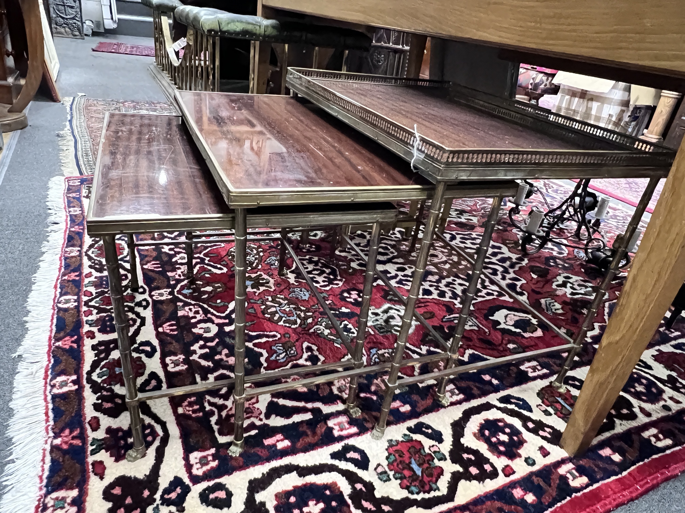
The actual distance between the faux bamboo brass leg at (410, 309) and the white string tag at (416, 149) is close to 10.3 inches.
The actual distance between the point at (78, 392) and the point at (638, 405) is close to 44.6 inches.
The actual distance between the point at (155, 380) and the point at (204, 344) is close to 5.5 inches.
